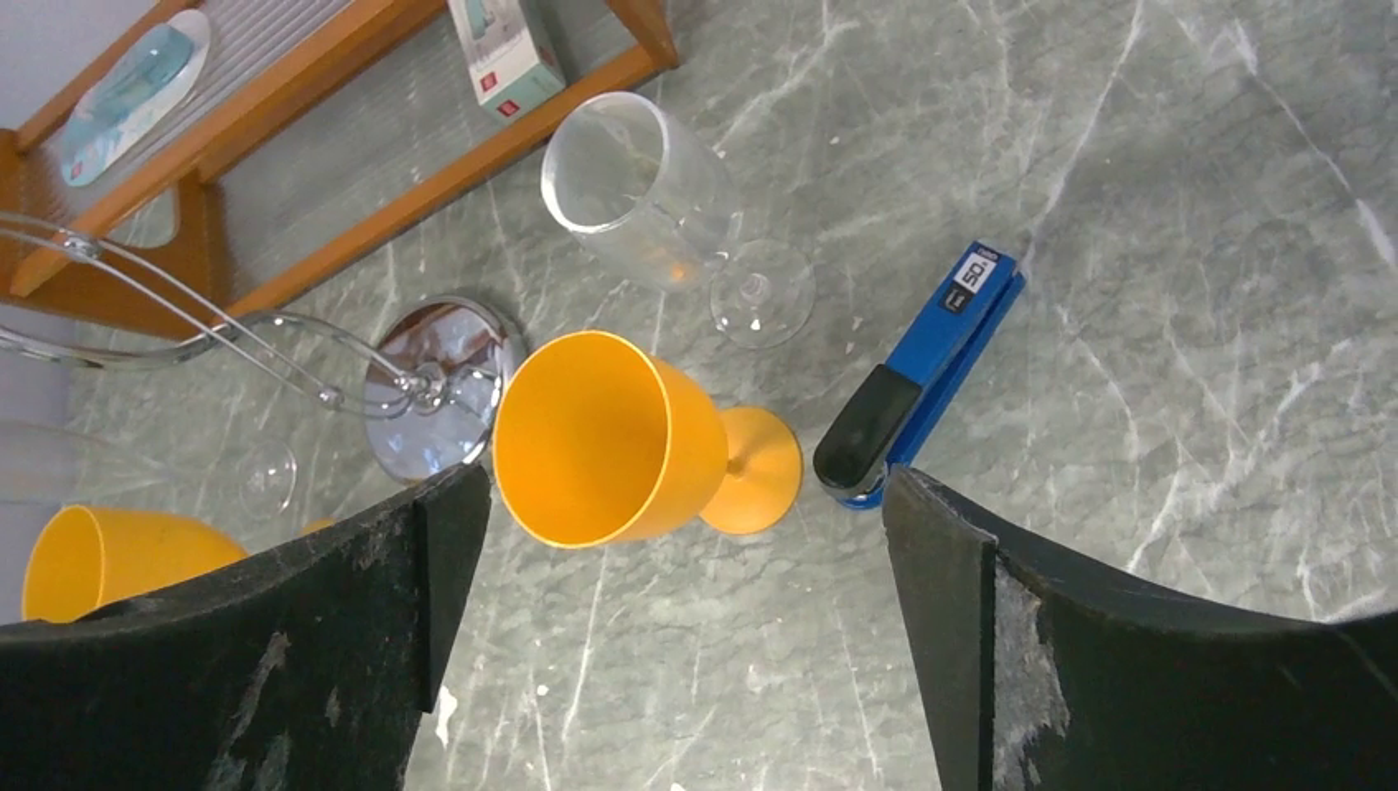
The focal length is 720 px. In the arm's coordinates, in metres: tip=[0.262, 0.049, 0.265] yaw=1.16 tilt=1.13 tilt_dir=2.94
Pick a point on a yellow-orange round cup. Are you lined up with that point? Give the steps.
Yellow-orange round cup: pixel (114, 552)
Spot straight below the gripper: (901, 521)
Offset right in the image ≈ -0.404 m
Offset up in the image ≈ -0.017 m
Image right, in the arm's axes = (cos(yaw), sin(yaw)) = (cos(1.16), sin(1.16)) = (0.399, 0.917)
Image up, in the arm's axes = (-sin(yaw), cos(yaw)) = (-0.917, 0.399)
Move = offset right · image right + offset up · image up = -0.404 · (0.399, 0.917) + (-0.017) · (-0.917, 0.399) = (-0.146, -0.377) m
Target = tip + move = (0.262, 0.049) + (-0.146, -0.377) = (0.116, -0.328) m
Distance to move = √((-0.146)² + (-0.377)²) = 0.404 m
Lined up (within 0.02 m)? 0.404 ≥ 0.02, so no
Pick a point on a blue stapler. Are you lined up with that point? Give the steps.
Blue stapler: pixel (886, 421)
Spot straight below the gripper: (901, 521)
Offset right in the image ≈ 0.006 m (measured parallel to the ground, though from here the point appears left of the landing spot)
Offset up in the image ≈ 0.045 m
Image right, in the arm's axes = (cos(yaw), sin(yaw)) = (cos(1.16), sin(1.16)) = (0.399, 0.917)
Image up, in the arm's axes = (-sin(yaw), cos(yaw)) = (-0.917, 0.399)
Move = offset right · image right + offset up · image up = 0.006 · (0.399, 0.917) + 0.045 · (-0.917, 0.399) = (-0.039, 0.023) m
Target = tip + move = (0.262, 0.049) + (-0.039, 0.023) = (0.223, 0.072) m
Distance to move = √((-0.039)² + 0.023²) = 0.045 m
Lined up (within 0.02 m)? 0.045 ≥ 0.02, so no
